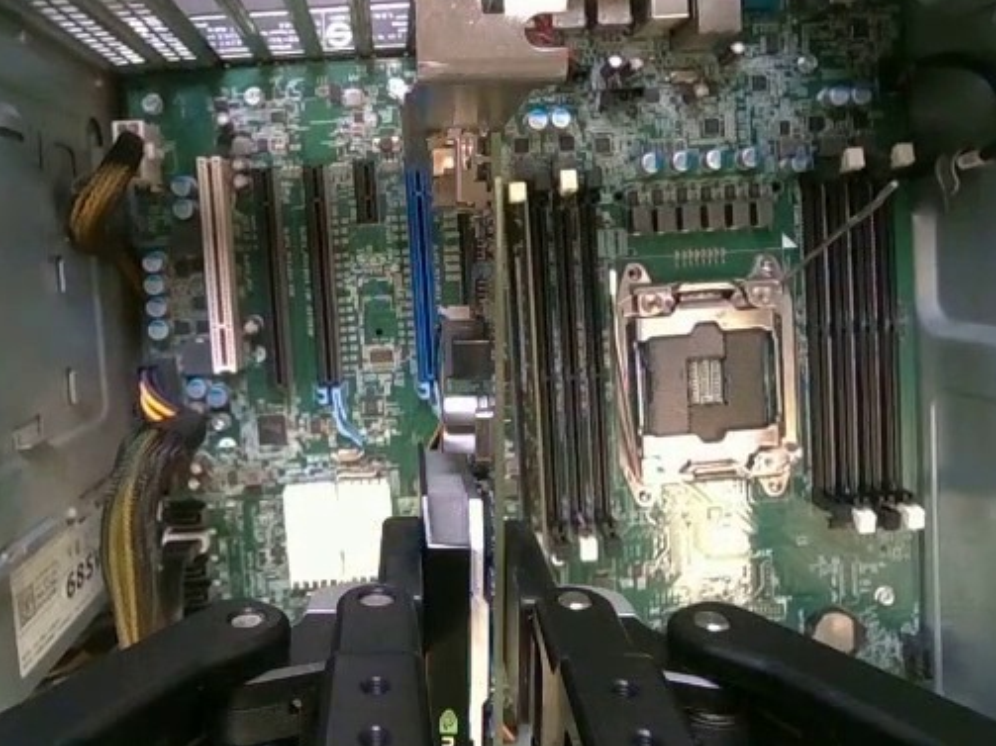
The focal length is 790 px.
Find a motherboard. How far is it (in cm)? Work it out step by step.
Pixel: (672, 194)
Endpoints: (142, 353), (908, 322)
Size in the image = sqrt((908 - 142)^2 + (353 - 322)^2) = 767 px
Physical size: about 31.9 cm
Depth = focal length * physical size / size in the image = 790 * 31.9 / 767 = 32.9 cm
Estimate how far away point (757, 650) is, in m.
0.09
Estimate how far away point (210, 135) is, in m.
0.32
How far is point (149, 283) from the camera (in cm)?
31.1
